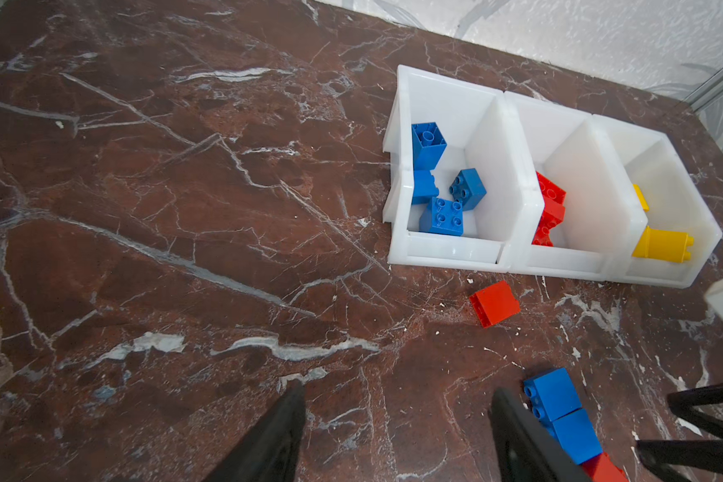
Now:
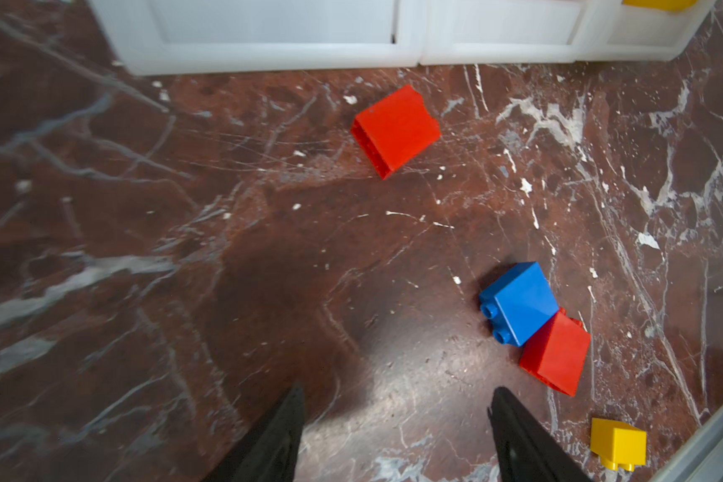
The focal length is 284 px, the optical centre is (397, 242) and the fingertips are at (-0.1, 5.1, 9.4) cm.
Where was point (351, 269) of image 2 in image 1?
[461, 377]
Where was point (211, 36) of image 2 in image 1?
[423, 254]
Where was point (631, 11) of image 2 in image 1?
[640, 260]
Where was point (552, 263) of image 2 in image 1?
[598, 416]
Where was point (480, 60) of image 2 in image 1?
[543, 274]
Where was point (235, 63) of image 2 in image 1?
[427, 264]
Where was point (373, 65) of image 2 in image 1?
[484, 270]
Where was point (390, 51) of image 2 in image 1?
[494, 266]
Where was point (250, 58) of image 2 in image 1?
[434, 263]
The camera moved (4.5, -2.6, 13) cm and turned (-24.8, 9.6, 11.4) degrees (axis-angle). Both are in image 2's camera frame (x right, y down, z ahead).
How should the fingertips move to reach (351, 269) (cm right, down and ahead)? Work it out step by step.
In image 1: (461, 377)
Lens distortion: small
Without the rotation = (461, 377) rotated by (24.8, -9.6, -11.4) degrees = (419, 235)
Disparity in x = 419 - 351 = 68 px
Pixels from centre = 419 - 397 = 22 px
Depth = (focal length * move right - pixels from centre * move ahead) / disparity = (284 * 4.5 - 22 * 13) / 68 = (1278 - 286) / 68 = 992 / 68 = 14.6 cm
Right of the camera = (x - centre x) * depth / focal length = (351 - 397) * 14.6 / 284 = -2.4 cm
Down from the camera = (y - centre y) * depth / focal length = (269 - 242) * 14.6 / 284 = 1.4 cm
From the fingertips = (right, down, depth) - fingertips = (-2.4, 1.4, 14.6) - (-0.1, 5.1, 9.4) = (-2.3, -3.7, 5.2) cm
Would closing now pinch that exact spot? no
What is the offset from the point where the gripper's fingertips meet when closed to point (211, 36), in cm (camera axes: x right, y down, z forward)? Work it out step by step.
In image 1: (423, 254)
Lens distortion: small
Without the rotation = (423, 254) rotated by (24.8, -9.6, -11.4) degrees = (364, 125)
Disparity in x = 364 - 211 = 153 px
Pixels from centre = 364 - 397 = -33 px
Depth = (focal length * move right - pixels from centre * move ahead) / disparity = (284 * 4.5 - (-33) * 13) / 153 = (1278 - (-429)) / 153 = 1707 / 153 = 11.2 cm
Right of the camera: about -7.4 cm
Down from the camera: about -7.6 cm
From the fingertips = (right, down, depth) - fingertips = (-7.4, -7.6, 11.2) - (-0.1, 5.1, 9.4) = (-7.3, -12.7, 1.8) cm
Would closing now pinch that exact spot? no
